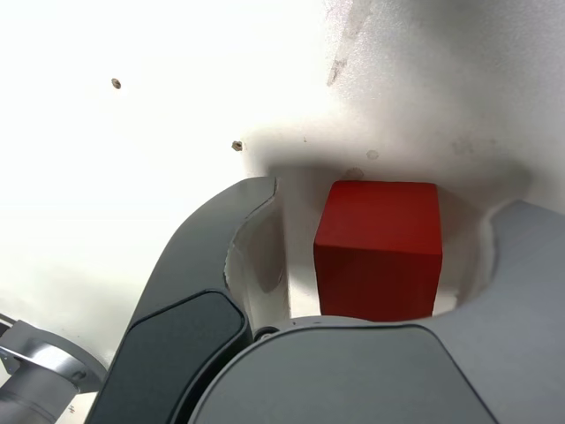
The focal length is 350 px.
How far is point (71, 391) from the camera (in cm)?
36.3
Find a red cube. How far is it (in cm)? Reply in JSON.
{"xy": [380, 248], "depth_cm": 10.4}
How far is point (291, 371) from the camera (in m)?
0.05
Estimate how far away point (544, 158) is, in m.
0.11
